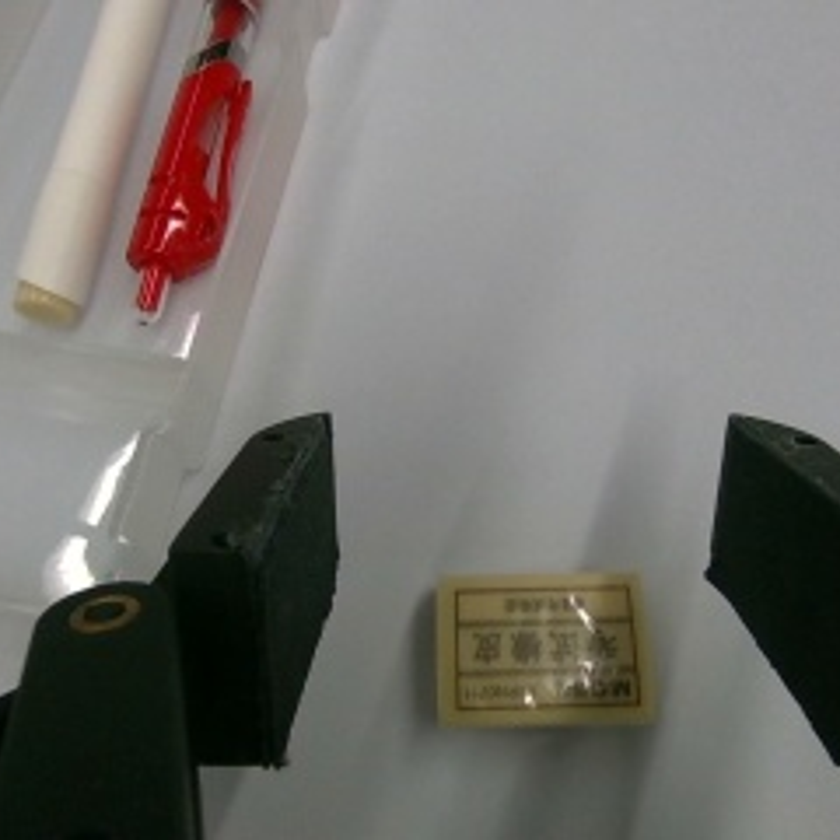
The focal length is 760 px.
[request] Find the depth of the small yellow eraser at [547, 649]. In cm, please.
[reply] 11.6 centimetres
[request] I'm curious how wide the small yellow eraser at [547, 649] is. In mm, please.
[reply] 30 millimetres
